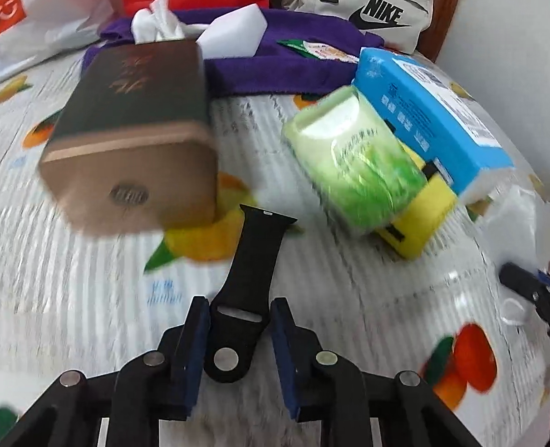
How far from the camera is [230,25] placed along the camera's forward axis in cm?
19.6

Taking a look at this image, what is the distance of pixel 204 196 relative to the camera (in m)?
0.126

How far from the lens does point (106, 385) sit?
5.9 centimetres

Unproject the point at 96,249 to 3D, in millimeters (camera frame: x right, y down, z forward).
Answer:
(-94, 13, 125)

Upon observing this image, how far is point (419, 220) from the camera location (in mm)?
150

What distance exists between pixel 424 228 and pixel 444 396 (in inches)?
3.93

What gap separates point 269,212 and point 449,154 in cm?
14.0

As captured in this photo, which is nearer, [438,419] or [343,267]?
[438,419]

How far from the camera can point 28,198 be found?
0.429 feet

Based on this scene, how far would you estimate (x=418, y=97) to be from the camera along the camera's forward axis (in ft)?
0.596

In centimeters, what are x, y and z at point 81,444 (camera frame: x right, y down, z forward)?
(-4.3, 5.2, 3.7)

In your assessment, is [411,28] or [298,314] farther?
[411,28]

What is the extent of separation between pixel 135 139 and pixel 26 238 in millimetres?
105

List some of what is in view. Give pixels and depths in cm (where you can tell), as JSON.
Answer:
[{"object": "white sponge block", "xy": [234, 33], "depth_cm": 19.2}, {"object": "dark tissue box", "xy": [135, 133], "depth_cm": 9.3}, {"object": "black watch strap", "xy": [247, 283], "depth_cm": 13.0}, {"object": "green tissue pack", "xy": [357, 156], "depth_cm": 14.0}, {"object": "white Miniso plastic bag", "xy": [16, 11]}, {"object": "purple towel", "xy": [288, 65], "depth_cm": 21.1}]

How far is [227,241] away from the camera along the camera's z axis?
144 millimetres

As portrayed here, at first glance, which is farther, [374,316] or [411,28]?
[411,28]

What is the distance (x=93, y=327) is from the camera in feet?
0.337

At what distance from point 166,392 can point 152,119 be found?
98 mm
